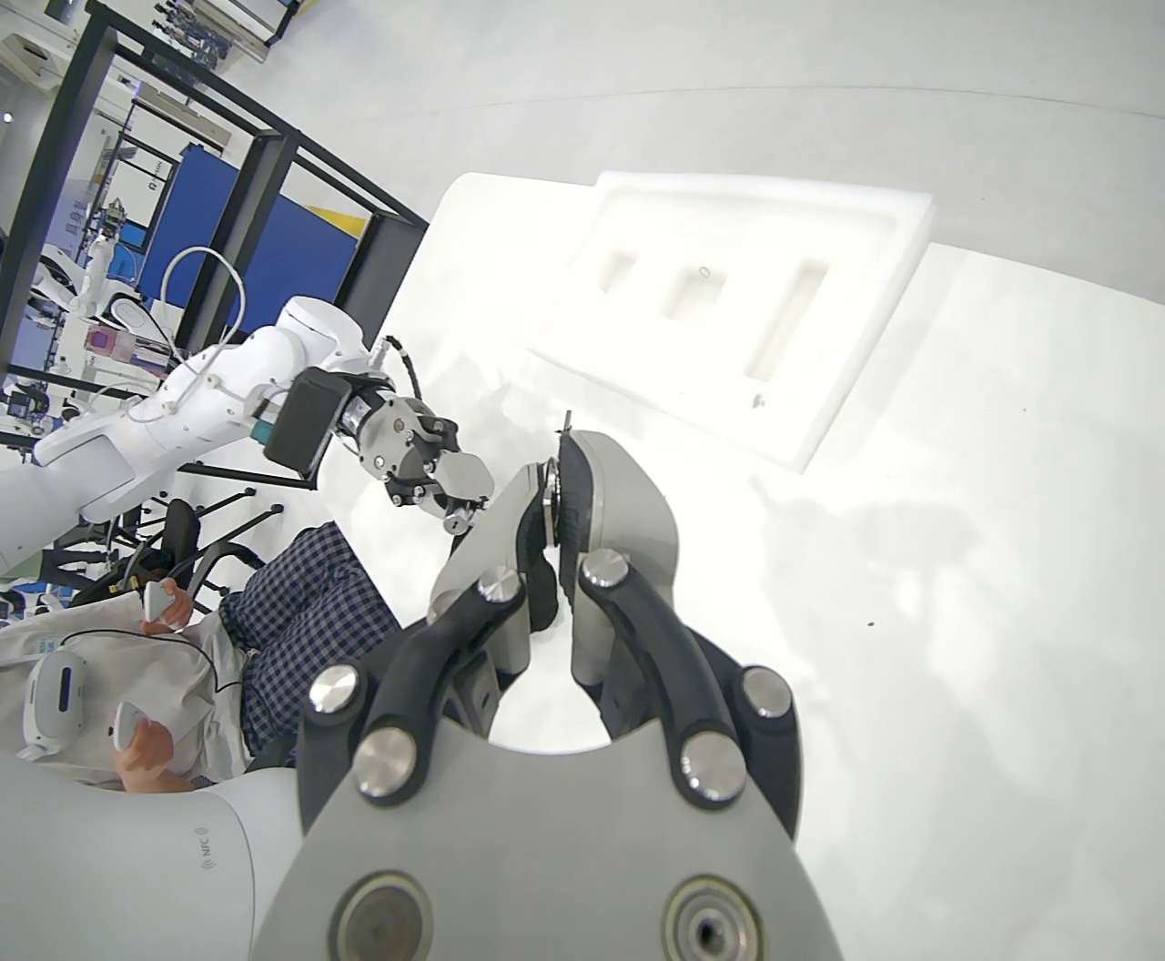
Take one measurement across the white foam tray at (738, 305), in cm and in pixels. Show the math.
Physical size ≈ 20.8 cm
Edge pixels: (672, 414), (777, 178)
Size in the image = sqrt((777 - 672)^2 + (414 - 178)^2) = 258 px
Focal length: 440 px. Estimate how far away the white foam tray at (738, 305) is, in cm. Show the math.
Distance from the camera = focal length * physical size / size in the image = 440 * 20.8 / 258 = 35.5 cm
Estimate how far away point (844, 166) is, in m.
0.926
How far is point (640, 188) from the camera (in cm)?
41.6
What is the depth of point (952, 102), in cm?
81.1
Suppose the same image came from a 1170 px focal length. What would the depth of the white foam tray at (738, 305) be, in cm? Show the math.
Distance from the camera = focal length * physical size / size in the image = 1170 * 20.8 / 258 = 94.3 cm
